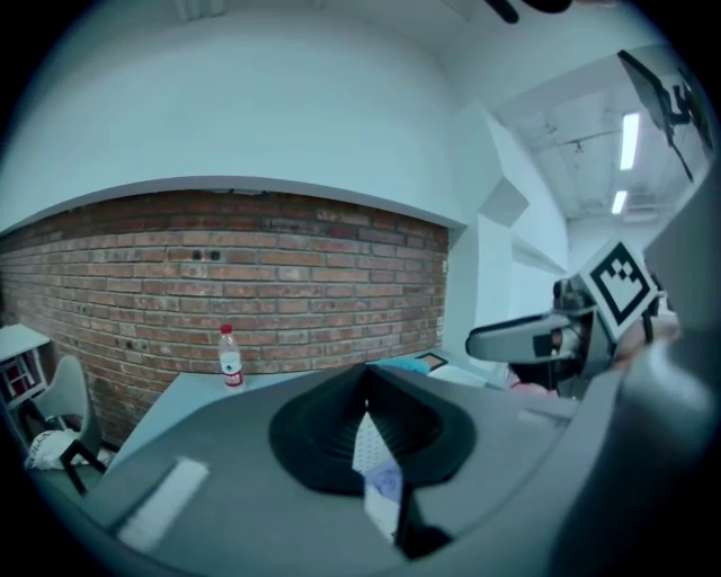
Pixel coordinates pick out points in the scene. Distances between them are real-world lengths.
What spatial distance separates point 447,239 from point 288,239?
81.4cm

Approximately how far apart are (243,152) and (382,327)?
82.7 centimetres

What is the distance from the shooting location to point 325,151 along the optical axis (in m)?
0.469

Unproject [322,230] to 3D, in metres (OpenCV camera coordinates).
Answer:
(-0.149, -0.198, 0.620)

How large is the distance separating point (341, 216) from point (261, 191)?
0.316 m

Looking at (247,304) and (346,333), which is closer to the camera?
(247,304)

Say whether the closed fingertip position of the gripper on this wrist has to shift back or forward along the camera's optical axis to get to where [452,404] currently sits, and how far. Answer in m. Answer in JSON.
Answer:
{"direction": "back", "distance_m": 0.062}

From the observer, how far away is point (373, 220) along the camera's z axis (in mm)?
701

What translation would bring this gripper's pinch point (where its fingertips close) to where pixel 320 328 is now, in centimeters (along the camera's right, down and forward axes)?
(-16.9, 12.5, 52.5)

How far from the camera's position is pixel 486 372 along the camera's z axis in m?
0.592

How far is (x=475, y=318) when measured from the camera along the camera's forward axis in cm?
72.6

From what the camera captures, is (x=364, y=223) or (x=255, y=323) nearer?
(x=255, y=323)

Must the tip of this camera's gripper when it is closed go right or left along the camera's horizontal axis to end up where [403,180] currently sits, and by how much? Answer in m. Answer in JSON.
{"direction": "right", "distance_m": 0.154}

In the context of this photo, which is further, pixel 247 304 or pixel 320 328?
pixel 320 328

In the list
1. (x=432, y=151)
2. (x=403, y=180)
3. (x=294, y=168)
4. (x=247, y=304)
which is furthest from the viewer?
(x=432, y=151)

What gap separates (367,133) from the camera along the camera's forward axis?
52.2 centimetres

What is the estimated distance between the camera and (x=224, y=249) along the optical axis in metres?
0.486

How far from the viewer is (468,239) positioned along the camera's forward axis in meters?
0.766

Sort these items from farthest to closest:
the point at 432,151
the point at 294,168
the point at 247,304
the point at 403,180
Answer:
1. the point at 432,151
2. the point at 403,180
3. the point at 247,304
4. the point at 294,168

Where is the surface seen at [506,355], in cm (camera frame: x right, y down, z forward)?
(12.2, 6.2, 11.2)

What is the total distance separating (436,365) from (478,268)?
49.1cm

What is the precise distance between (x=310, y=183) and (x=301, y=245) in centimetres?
22.1

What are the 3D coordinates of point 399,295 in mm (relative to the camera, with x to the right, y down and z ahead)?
(172, 61, 772)

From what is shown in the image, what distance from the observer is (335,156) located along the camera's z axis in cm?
48.3

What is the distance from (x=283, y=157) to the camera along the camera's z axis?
0.421 meters

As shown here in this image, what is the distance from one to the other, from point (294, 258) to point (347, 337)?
14.81 inches

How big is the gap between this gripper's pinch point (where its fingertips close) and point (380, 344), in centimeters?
67.7
